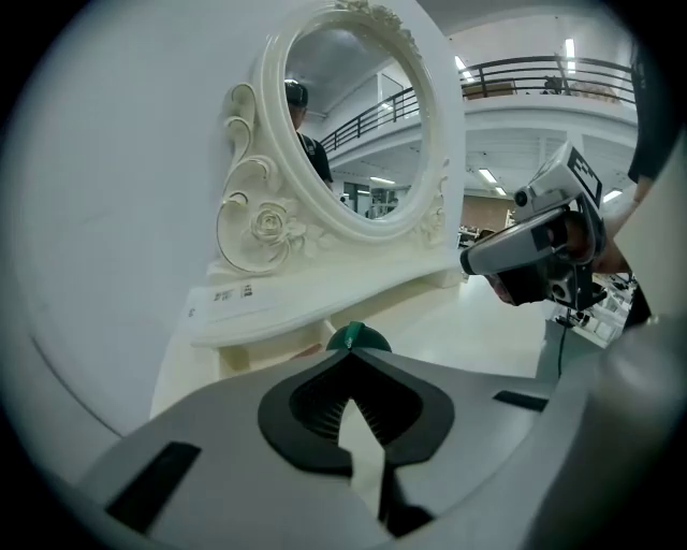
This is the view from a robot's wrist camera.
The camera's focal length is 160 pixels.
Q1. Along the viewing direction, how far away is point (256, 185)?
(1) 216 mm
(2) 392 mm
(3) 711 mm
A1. (1) 216 mm

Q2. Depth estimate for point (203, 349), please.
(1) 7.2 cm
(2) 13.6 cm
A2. (2) 13.6 cm

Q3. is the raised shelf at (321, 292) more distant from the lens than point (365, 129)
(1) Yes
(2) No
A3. (2) No

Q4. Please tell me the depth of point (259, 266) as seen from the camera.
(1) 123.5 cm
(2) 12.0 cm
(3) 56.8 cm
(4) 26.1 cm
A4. (4) 26.1 cm

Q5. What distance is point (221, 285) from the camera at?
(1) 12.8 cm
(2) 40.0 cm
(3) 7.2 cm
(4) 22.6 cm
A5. (4) 22.6 cm

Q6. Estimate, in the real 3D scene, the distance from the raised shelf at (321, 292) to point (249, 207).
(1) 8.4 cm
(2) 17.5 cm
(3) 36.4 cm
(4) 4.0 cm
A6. (2) 17.5 cm

